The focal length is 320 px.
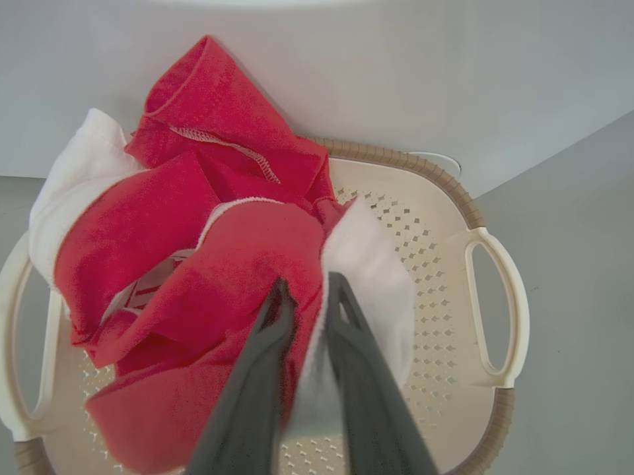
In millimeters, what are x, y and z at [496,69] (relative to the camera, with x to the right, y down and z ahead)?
(114, -107, 207)

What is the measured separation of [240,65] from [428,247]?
17.2 cm

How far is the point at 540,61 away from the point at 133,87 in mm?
255

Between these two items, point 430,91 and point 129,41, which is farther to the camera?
point 430,91

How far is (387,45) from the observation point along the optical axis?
186 millimetres

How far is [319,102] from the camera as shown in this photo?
0.758ft

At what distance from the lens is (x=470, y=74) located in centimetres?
21.1

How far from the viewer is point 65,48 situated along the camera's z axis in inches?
6.68

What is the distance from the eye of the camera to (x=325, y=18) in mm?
166

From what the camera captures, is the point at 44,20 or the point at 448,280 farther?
the point at 448,280

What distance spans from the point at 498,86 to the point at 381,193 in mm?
106

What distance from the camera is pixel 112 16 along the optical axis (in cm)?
15.5

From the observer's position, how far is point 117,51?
17.5 centimetres

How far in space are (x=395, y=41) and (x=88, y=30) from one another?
16.3 cm

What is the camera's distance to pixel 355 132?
0.27 metres

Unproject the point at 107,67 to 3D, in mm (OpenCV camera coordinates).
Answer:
(-122, -100, 185)

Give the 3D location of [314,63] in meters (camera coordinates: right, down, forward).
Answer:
(-0.001, -0.104, 0.196)

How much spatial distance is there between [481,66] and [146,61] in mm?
203

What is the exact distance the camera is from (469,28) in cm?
17.7

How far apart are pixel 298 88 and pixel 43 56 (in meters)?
0.15

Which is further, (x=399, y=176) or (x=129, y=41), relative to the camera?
(x=399, y=176)
